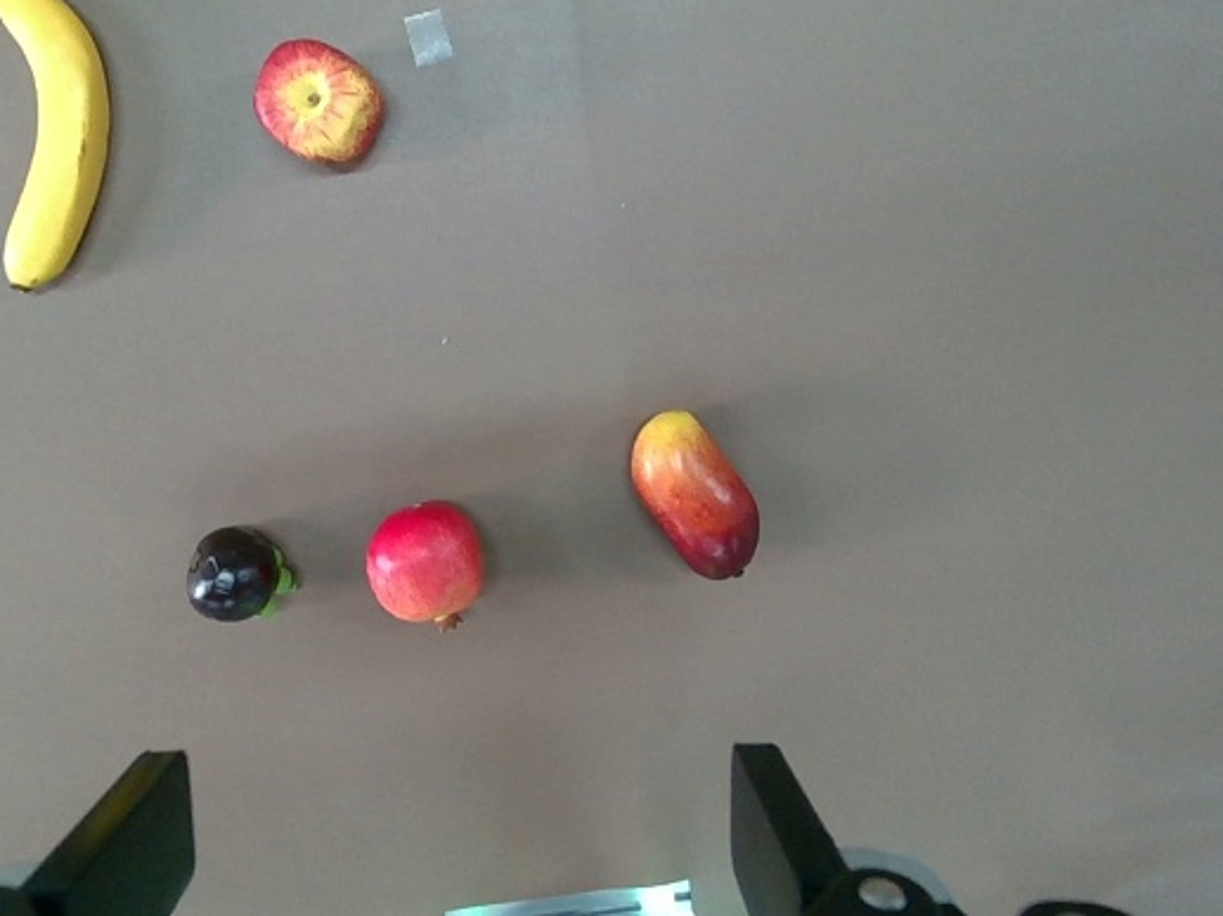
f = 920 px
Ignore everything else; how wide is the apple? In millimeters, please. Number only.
73
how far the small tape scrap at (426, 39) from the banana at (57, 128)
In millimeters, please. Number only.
232
